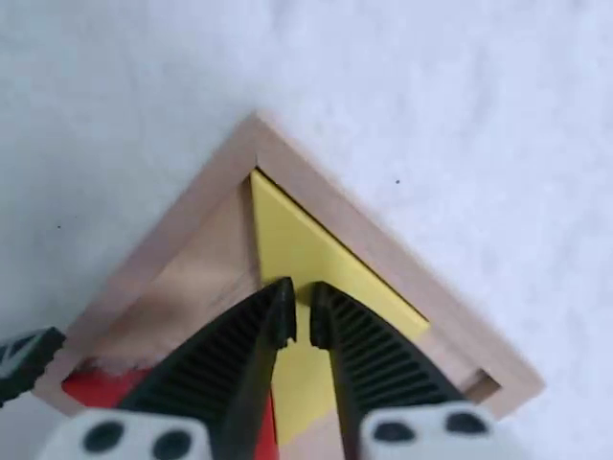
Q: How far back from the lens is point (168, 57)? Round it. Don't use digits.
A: Ten centimetres
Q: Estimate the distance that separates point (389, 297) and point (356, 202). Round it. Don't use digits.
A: Three centimetres
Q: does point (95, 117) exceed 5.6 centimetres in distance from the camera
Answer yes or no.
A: Yes
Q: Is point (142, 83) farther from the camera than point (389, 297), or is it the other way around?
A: Point (389, 297)
